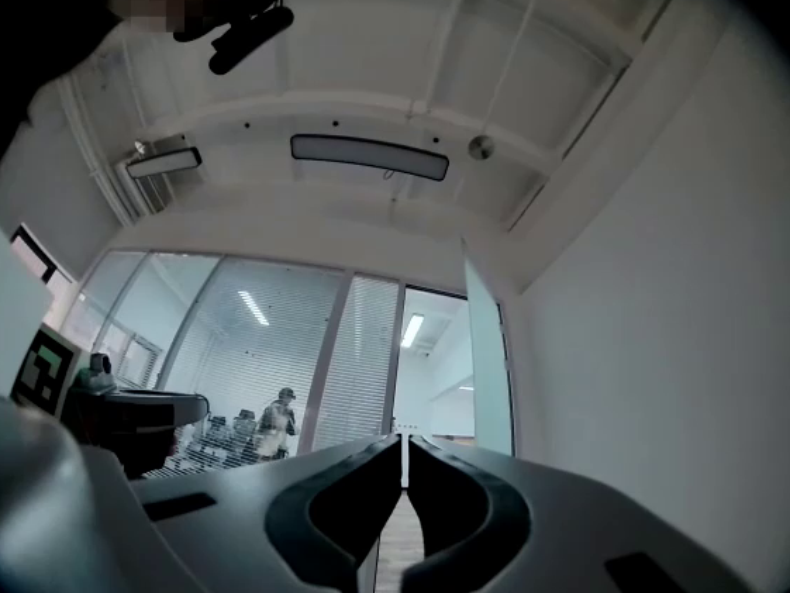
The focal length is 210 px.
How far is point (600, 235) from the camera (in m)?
1.088
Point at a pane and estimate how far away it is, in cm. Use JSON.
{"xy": [351, 409], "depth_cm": 119.9}
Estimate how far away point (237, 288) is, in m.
1.362
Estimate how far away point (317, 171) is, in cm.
202.7
